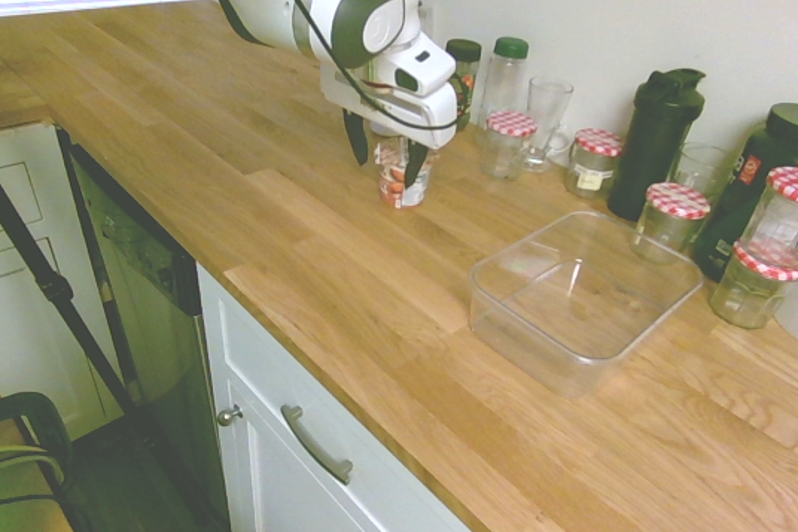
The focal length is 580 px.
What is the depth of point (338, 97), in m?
0.77
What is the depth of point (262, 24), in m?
0.58
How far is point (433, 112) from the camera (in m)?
0.67
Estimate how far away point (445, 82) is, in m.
0.67
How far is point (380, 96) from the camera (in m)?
0.72
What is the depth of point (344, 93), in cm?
75.5
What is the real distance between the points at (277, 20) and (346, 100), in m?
0.21
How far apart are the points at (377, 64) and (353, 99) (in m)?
0.10
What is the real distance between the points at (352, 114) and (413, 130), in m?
0.11
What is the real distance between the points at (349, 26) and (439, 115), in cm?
17.2
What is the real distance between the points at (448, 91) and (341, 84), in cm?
15.3
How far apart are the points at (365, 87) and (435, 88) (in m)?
0.11
